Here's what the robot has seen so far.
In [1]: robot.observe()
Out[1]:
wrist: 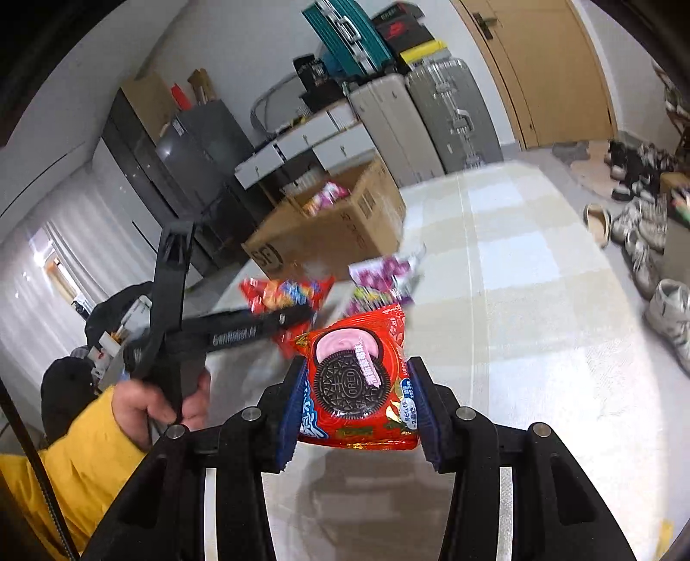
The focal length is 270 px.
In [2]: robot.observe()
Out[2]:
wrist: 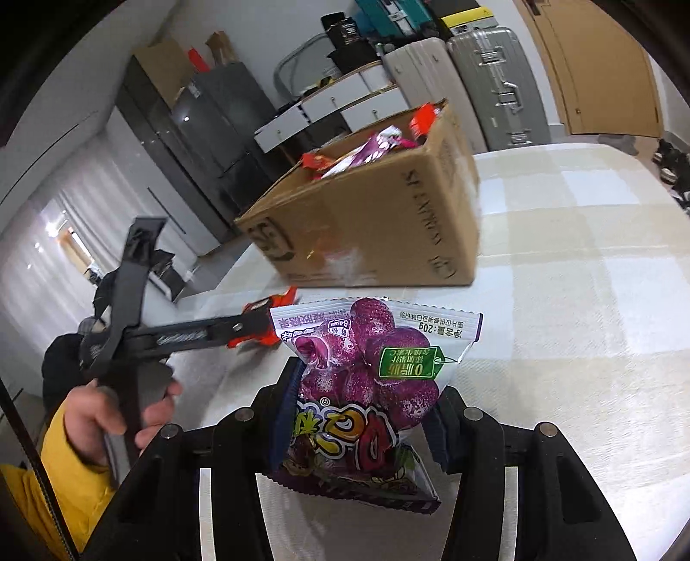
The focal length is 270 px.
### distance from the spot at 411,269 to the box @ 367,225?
2.3 inches

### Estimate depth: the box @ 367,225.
8.4 inches

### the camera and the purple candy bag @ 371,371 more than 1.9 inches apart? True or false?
true

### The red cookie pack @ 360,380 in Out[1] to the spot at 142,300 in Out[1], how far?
57.5 inches

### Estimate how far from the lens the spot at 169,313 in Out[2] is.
40.1 inches

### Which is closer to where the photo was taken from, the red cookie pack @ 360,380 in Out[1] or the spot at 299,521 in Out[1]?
the red cookie pack @ 360,380 in Out[1]

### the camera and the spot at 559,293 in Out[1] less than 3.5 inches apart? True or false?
false

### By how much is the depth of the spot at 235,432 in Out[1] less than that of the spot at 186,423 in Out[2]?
9.1 inches

